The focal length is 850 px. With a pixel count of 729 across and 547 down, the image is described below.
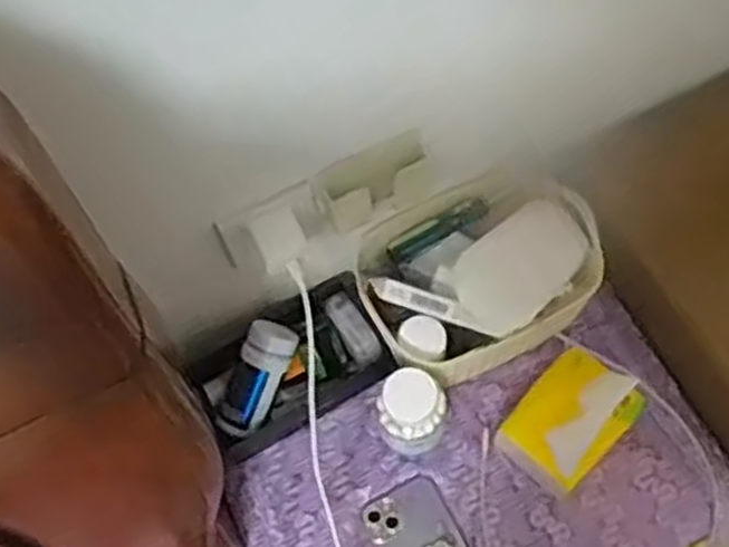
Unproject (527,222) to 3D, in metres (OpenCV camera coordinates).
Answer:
(0.155, -0.048, 0.798)

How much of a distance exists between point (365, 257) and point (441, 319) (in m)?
0.12

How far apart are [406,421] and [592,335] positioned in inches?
9.73

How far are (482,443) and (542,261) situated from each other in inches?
7.75

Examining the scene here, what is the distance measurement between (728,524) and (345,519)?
38.0cm

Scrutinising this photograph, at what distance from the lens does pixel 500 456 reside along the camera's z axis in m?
0.84

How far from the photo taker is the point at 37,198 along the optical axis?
0.40 meters

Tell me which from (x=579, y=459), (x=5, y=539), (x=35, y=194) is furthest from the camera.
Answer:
(x=579, y=459)

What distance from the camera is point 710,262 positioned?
1.05 metres

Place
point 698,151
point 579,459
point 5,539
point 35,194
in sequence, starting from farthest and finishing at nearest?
point 698,151 > point 579,459 > point 5,539 > point 35,194

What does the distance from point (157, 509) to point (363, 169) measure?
347 millimetres

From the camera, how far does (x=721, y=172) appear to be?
103.4 centimetres

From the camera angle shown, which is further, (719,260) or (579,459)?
(719,260)

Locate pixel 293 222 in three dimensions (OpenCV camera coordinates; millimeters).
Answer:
(-61, -43, 730)

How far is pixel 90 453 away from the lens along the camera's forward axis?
27.94 inches

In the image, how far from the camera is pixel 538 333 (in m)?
0.79

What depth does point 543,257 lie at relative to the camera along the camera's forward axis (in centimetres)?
79.8

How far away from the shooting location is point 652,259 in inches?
42.12

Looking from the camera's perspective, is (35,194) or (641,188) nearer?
(35,194)

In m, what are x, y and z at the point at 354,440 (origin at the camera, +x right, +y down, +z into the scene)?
(-0.010, 0.171, 0.869)

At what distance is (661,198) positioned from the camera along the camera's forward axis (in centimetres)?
105.6

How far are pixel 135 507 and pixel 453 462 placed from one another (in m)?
0.30

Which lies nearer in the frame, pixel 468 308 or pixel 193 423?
pixel 193 423
